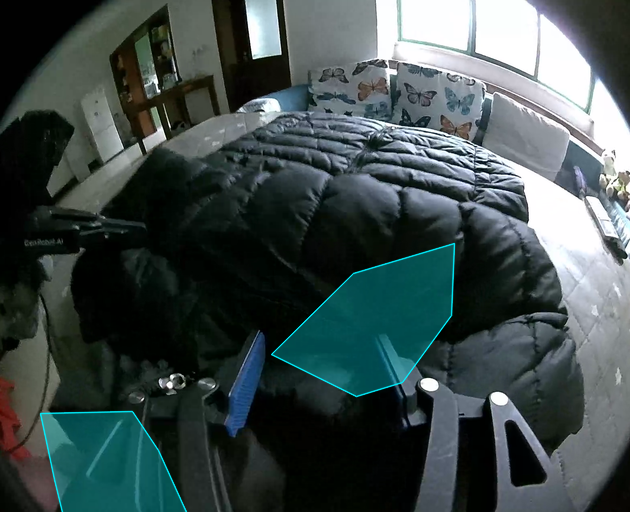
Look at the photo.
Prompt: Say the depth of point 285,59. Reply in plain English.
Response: Looks like 58.6 inches.

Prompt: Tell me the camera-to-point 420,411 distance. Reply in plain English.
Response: That's 2.4 inches.

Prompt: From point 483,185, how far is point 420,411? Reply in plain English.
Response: 9.1 inches or so.

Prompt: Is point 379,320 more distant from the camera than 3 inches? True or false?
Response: true

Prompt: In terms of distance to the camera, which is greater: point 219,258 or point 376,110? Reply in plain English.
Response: Point 376,110 lies farther out.

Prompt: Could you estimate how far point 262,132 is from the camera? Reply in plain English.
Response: Roughly 12.9 inches from the viewpoint.

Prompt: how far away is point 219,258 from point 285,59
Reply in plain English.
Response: roughly 81.0 inches

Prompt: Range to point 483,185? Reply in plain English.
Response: Its depth is about 8.0 inches.

